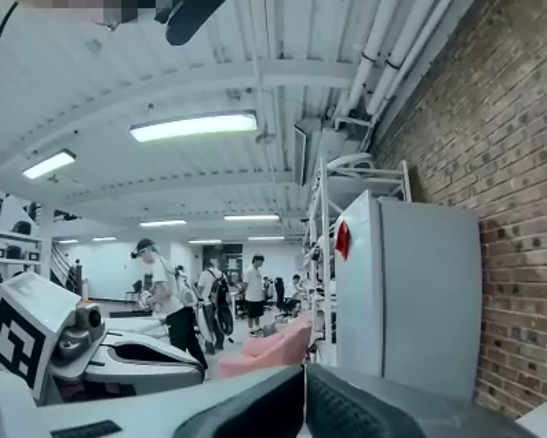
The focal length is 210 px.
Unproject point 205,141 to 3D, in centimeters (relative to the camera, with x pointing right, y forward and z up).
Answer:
(-89.2, 275.6, 103.7)

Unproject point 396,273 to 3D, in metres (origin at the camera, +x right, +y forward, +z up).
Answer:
(0.425, 0.626, -0.177)

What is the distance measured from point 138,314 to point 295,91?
2.735m

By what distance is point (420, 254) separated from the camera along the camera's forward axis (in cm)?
63.9

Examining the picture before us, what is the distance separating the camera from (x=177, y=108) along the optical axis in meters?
2.158

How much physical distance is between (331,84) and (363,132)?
0.630m

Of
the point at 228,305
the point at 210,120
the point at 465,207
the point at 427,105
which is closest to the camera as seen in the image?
the point at 465,207

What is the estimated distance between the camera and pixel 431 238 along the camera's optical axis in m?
0.653

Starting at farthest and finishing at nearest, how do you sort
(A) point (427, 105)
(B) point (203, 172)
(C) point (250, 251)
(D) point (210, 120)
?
(C) point (250, 251) > (B) point (203, 172) > (D) point (210, 120) > (A) point (427, 105)

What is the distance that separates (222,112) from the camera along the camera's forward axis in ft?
5.754

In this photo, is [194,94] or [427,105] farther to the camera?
[194,94]

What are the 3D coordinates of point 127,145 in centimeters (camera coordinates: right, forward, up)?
(-201.9, 267.9, 108.1)

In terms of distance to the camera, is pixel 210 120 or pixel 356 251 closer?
pixel 356 251

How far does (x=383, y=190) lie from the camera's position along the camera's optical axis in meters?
1.509

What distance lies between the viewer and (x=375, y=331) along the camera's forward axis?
1.899ft

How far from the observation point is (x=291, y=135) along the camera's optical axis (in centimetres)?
264.5

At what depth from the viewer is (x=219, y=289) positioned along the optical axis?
3055 millimetres

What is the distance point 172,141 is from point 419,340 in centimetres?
322.8

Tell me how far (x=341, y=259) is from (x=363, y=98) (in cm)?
149.5

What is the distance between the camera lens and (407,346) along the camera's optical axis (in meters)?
0.551

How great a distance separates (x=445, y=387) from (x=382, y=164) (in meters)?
1.926

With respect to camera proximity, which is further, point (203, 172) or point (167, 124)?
point (203, 172)

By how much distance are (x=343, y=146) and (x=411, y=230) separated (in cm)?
178.4
